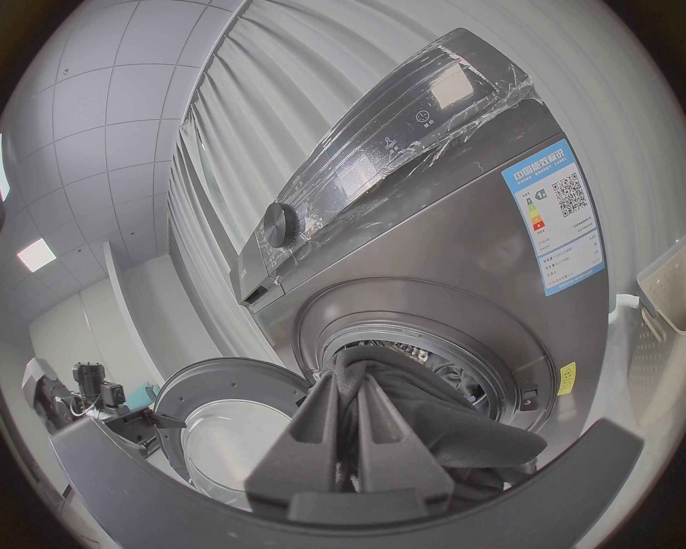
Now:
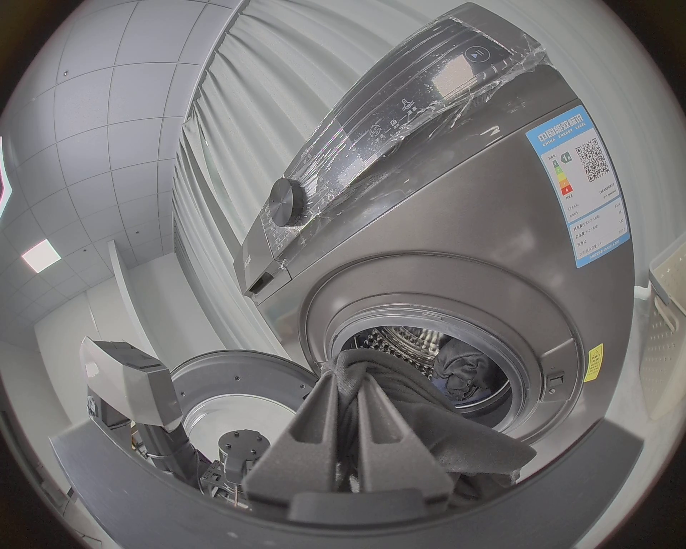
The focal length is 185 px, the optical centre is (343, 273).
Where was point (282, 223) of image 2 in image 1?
[275, 245]
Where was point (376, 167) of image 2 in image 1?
[360, 201]
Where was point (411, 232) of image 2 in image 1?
[391, 260]
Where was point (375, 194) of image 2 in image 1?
[360, 224]
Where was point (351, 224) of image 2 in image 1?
[339, 250]
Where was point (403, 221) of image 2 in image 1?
[384, 250]
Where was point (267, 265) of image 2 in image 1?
[261, 279]
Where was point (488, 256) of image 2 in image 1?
[461, 283]
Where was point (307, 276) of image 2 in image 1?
[299, 292]
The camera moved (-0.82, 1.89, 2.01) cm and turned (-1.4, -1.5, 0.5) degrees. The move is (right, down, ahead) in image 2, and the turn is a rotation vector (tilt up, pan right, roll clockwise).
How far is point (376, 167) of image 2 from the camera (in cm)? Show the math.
In image 1: (360, 201)
Lens distortion: too large to triangulate
Depth: about 14.3 cm
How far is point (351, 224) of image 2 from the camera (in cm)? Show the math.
In image 1: (339, 250)
Lens distortion: small
Without the rotation = (339, 250) rotated by (1.4, 1.5, -0.5) degrees = (344, 245)
Parallax in y = 245 - 224 = 21 px
Pixels from centre = 245 - 273 = -28 px
Depth = (focal length * move down - pixels from centre * move ahead) / parallax = (185 * 1.89 - (-28) * 2.01) / 21 = (349.65 - (-56.28)) / 21 = 405.93 / 21 = 19.3 cm
